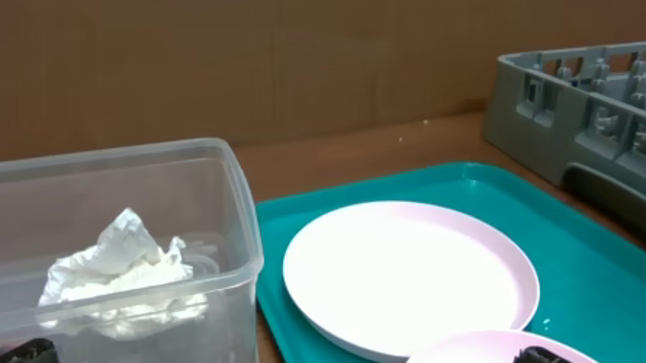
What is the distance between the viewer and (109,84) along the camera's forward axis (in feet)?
1.727

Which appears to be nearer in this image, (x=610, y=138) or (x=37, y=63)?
(x=610, y=138)

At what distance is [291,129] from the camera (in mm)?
631

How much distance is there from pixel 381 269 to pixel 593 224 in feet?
0.644

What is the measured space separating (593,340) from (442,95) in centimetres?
43.6

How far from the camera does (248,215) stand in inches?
10.54

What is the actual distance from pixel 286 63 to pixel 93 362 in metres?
0.447

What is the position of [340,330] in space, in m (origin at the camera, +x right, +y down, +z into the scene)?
(0.011, 0.102, 0.320)

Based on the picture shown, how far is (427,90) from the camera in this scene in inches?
26.81

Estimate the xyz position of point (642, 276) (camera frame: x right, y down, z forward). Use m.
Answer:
(0.246, 0.074, 0.378)

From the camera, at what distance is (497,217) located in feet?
1.500

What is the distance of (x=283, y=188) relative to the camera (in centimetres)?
51.5

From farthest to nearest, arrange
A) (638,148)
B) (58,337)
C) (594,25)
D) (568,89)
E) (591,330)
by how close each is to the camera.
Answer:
(594,25) > (568,89) > (638,148) > (591,330) > (58,337)

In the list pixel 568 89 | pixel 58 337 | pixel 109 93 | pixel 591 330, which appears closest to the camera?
pixel 58 337

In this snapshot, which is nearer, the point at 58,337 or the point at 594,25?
the point at 58,337

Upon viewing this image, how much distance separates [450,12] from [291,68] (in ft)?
0.749

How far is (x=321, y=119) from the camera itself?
0.641 m

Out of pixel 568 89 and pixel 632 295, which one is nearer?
pixel 632 295

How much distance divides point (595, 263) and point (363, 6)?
38.6 centimetres

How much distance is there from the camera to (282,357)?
307 millimetres

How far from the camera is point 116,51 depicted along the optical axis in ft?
1.689

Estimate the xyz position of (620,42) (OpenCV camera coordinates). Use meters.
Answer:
(0.460, -0.214, 0.769)

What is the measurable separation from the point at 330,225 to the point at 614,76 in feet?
1.468
